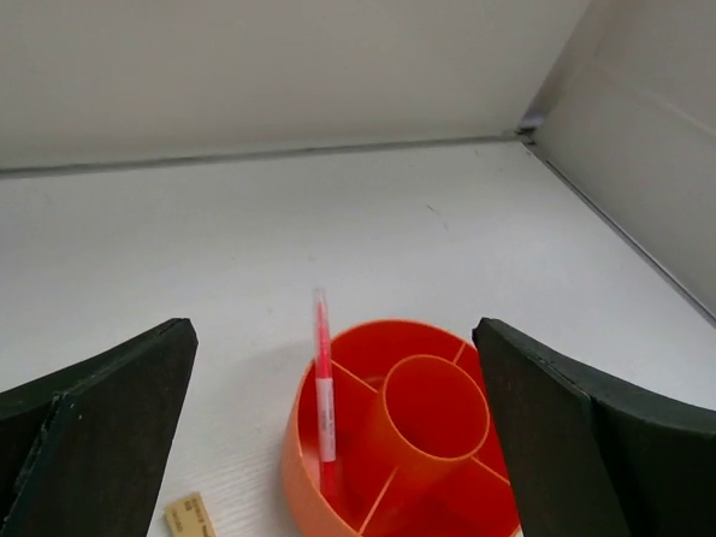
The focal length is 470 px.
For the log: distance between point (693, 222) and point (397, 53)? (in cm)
Roughly 45.8cm

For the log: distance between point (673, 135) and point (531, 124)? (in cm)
Roughly 23.4cm

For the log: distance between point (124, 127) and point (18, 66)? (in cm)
Roughly 10.1cm

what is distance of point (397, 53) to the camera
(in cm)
Roughly 56.6cm

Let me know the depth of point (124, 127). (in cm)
Roughly 48.1cm

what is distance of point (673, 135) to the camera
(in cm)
Roughly 65.2cm

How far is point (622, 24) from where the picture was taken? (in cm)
Roughly 69.4cm

